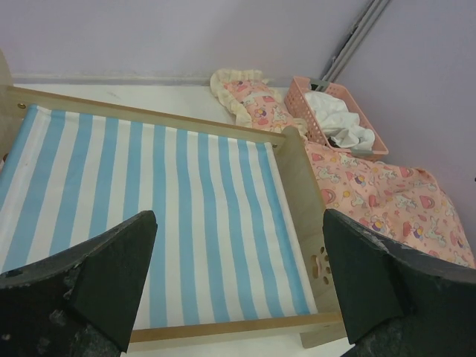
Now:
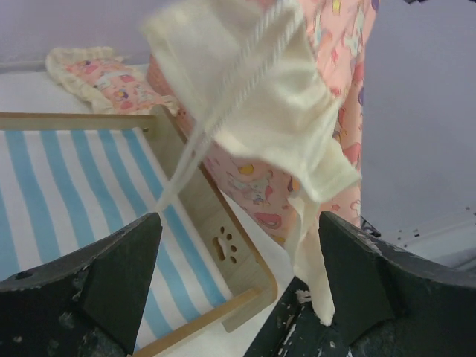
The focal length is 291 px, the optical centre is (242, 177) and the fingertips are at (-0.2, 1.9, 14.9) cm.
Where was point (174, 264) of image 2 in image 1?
[273, 268]
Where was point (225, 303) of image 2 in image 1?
[308, 315]
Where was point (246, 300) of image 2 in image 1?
[328, 320]
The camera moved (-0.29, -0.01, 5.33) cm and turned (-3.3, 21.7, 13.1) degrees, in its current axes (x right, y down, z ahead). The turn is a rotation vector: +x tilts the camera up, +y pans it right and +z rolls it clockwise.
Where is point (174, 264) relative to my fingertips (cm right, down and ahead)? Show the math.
In image 1: (273, 268)
Lens distortion: small
With the camera's turn undone = (273, 268) rotated by (3.3, -21.7, -13.1) degrees = (180, 255)
Shift in y = 255 − 264 = -9 px, too small to triangulate
Depth ≈ 38.4 cm
Right of the camera = (x − centre x) × depth ÷ focal length = (174 − 242) × 38.4 ÷ 291 = -9.0 cm
Down from the camera = (y − centre y) × depth ÷ focal length = (264 − 177) × 38.4 ÷ 291 = 11.5 cm
From the fingertips = (right, down, depth) − fingertips = (-9.0, 11.5, 38.4) − (-0.2, 1.9, 14.9) = (-8.8, 9.6, 23.5) cm
Would the fingertips close on that exact spot? no
